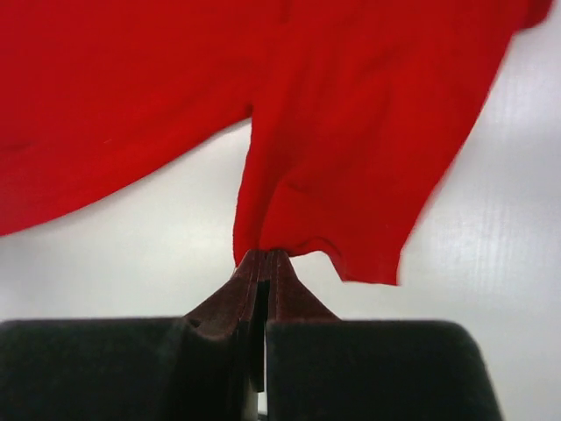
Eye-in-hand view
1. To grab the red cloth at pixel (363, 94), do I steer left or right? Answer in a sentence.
In the photo, the red cloth at pixel (363, 94) is found to the right of the gripper.
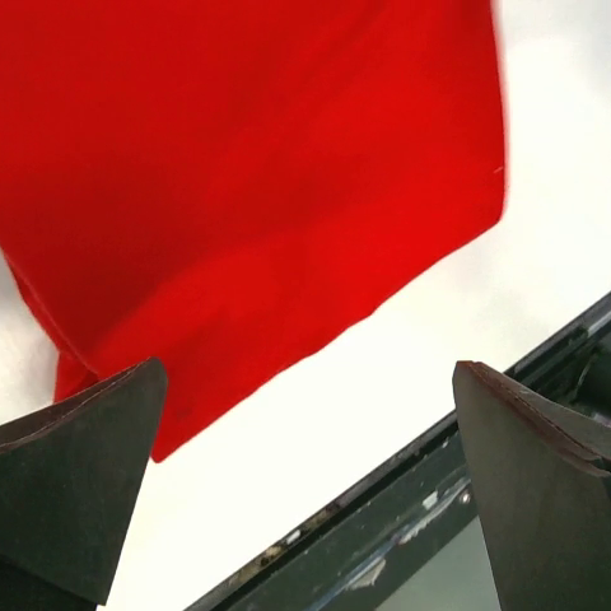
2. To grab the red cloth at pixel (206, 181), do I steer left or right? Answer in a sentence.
In the photo, the red cloth at pixel (206, 181) is found to the left of the gripper.
